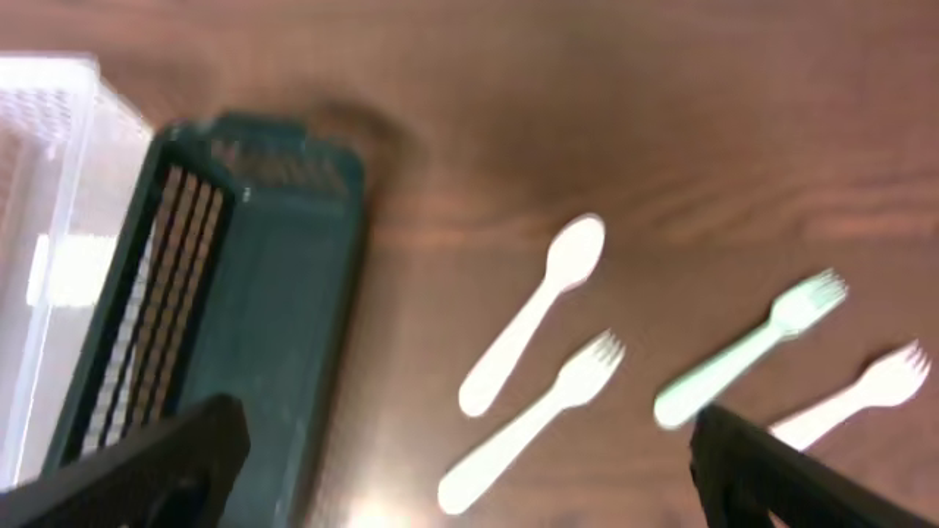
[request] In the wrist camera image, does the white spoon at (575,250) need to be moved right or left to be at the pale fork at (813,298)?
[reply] right
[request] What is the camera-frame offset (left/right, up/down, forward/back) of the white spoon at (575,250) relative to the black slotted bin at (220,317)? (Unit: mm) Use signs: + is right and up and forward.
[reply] (+256, +49, +6)
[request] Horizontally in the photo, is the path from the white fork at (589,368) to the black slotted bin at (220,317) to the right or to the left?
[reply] left
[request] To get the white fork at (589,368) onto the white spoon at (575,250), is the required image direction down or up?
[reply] up
